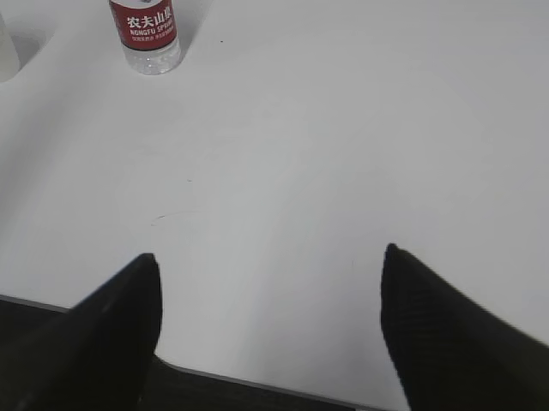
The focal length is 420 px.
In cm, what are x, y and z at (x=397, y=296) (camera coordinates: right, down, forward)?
(3.1, 2.7, 10.8)

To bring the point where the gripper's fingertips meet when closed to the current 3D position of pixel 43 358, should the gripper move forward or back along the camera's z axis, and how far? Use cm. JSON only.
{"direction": "back", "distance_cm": 5.0}

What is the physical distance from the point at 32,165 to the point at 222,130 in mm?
183

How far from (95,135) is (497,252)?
0.390 meters

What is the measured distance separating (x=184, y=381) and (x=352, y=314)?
0.132 metres

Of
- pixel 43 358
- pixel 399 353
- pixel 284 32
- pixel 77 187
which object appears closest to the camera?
pixel 43 358

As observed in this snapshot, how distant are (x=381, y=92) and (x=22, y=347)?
447 mm

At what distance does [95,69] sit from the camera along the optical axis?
48.6 cm

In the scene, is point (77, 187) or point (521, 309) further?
point (77, 187)

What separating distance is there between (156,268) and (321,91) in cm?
38.9

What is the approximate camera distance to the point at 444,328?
0.084 m

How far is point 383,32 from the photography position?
0.534 meters

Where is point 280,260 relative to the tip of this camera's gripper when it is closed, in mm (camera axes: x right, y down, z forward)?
(5, 33, 229)

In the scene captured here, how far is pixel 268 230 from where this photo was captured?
1.202 feet

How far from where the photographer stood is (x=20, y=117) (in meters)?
0.441

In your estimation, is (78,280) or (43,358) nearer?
(43,358)

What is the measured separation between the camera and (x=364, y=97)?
466 millimetres

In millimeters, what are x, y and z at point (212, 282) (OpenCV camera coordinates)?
(-52, 74, 338)

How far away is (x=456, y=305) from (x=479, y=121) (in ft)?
1.344

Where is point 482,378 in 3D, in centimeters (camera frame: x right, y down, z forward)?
(3.4, 3.1, 7.0)

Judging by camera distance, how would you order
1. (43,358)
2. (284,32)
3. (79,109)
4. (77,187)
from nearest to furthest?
(43,358)
(77,187)
(79,109)
(284,32)

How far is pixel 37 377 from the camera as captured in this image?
65mm

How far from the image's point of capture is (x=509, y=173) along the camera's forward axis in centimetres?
40.6

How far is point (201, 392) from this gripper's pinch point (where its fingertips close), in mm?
211

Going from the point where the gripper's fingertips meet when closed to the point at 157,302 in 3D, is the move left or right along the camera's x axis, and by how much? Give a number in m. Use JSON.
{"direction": "left", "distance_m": 0.031}

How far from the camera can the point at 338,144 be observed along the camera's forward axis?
1.396ft

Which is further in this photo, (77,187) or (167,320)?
(77,187)
